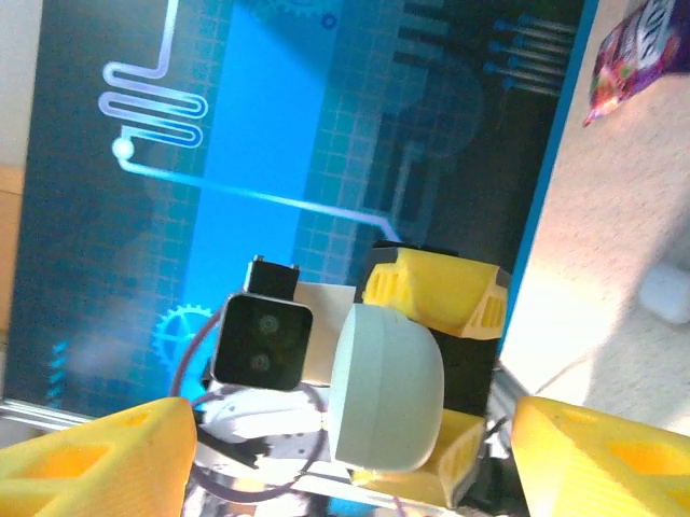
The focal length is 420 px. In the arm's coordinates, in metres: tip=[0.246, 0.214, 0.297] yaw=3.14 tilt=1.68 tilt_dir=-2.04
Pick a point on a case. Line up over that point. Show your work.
Case: pixel (389, 388)
Spot straight below the gripper: (377, 425)
Offset right in the picture: about 0.007 m
Offset up in the picture: about 0.005 m
Picture right, in the arm's axes = (cos(yaw), sin(yaw)) = (cos(3.14), sin(3.14)) = (-1.000, 0.002)
Picture up, in the arm's axes = (-sin(yaw), cos(yaw)) = (-0.002, -1.000)
Move = offset right * picture right + offset up * picture up = 0.007 * (-1.000, 0.002) + 0.005 * (-0.002, -1.000) = (-0.007, -0.005) m
Goal = tip + move = (0.246, 0.214) + (-0.007, -0.005) = (0.239, 0.209) m
Length of the move = sqrt((-0.007)^2 + (-0.005)^2) = 0.009 m
Already lined up (within 0.02 m)? 0.009 < 0.02, so yes
